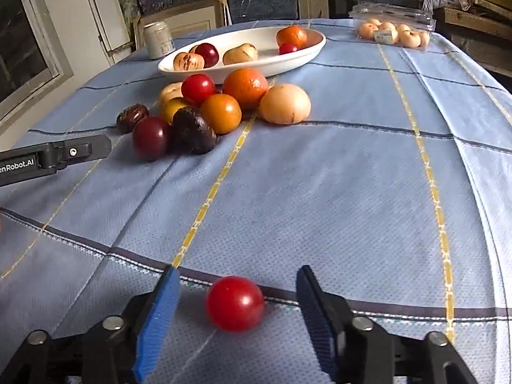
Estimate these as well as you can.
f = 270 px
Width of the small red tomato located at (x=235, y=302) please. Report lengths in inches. 1.0 in.
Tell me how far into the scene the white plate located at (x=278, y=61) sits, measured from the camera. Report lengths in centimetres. 27.3 cm.
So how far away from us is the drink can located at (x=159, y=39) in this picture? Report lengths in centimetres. 51.7 cm.
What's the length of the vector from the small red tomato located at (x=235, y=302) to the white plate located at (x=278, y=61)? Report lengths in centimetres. 26.8 cm.
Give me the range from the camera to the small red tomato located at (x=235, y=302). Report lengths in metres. 0.108 m.
